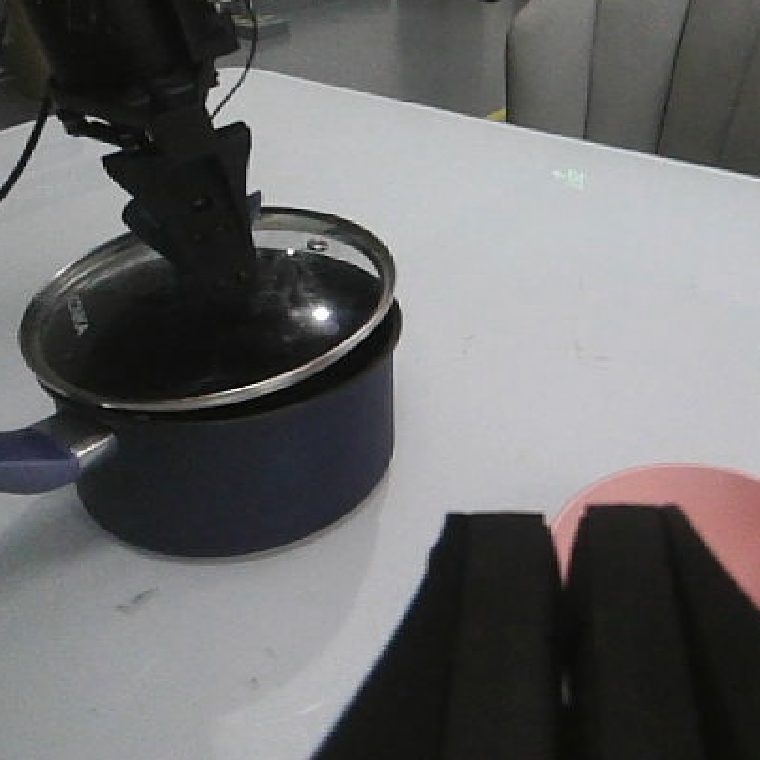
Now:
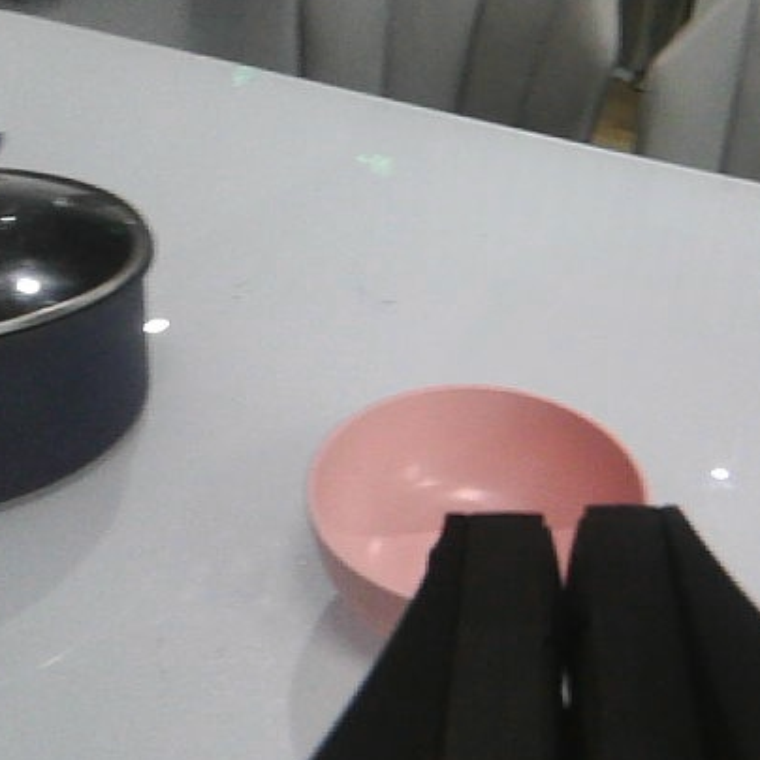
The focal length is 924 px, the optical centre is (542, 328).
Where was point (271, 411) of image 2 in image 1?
[498, 467]
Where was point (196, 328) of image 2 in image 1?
[429, 382]
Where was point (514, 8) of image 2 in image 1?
[715, 40]
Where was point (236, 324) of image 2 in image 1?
[463, 379]
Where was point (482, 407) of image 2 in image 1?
[702, 482]
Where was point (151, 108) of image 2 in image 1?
[381, 162]
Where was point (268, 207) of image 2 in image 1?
[487, 260]
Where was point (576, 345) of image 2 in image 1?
out of view
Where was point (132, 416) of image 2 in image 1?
[380, 471]
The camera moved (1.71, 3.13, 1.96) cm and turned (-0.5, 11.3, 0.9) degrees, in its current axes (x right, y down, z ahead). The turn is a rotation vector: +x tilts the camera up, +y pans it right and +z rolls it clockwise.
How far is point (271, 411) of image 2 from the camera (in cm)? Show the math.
Same point in image 1: (498, 467)
Lens distortion: small
With the camera's turn undone = (498, 467) rotated by (0.5, -11.3, -0.9) degrees = (314, 465)
Parallax in y = 465 - 411 = 54 px
Pixels from centre = 465 - 328 = 137 px
Depth = (focal length * move down - pixels from centre * move ahead) / parallax = (924 * 3.13 - 137 * 1.96) / 54 = (2892.12 - 268.52) / 54 = 2623.6 / 54 = 48.6 cm
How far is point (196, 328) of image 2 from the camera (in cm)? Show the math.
Same point in image 1: (429, 382)
Lens distortion: small
With the camera's turn undone = (429, 382) rotated by (0.5, -11.3, -0.9) degrees = (238, 379)
Parallax in y = 379 - 328 = 51 px
Pixels from centre = 379 - 328 = 51 px
Depth = (focal length * move down - pixels from centre * move ahead) / parallax = (924 * 3.13 - 51 * 1.96) / 51 = (2892.12 - 99.96) / 51 = 2792.16 / 51 = 54.7 cm
